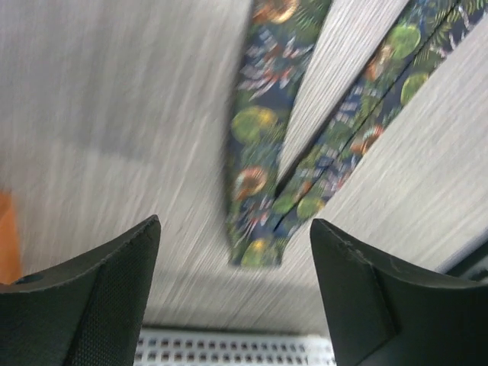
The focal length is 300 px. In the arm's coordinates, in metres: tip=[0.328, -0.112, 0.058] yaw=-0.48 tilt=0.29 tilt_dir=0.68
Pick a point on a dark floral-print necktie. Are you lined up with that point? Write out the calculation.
Dark floral-print necktie: at (268, 210)
Spot straight below the gripper: (230, 177)
Error right in the picture ≈ 0.025 m
Error up in the picture ≈ -0.026 m
Picture right, in the arm's axes = (cos(yaw), sin(yaw)) = (cos(-0.48), sin(-0.48)) = (0.887, -0.462)
Picture up, in the arm's axes = (-sin(yaw), cos(yaw)) = (0.462, 0.887)
Move = error right × picture right + error up × picture up = 0.025 × (0.887, -0.462) + (-0.026) × (0.462, 0.887) = (0.010, -0.035) m
New position = tip + move = (0.328, -0.112) + (0.010, -0.035) = (0.338, -0.147) m
Distance to move = √(0.010² + (-0.035)²) = 0.036 m
Lined up (within 0.02 m)? 0.036 ≥ 0.02, so no
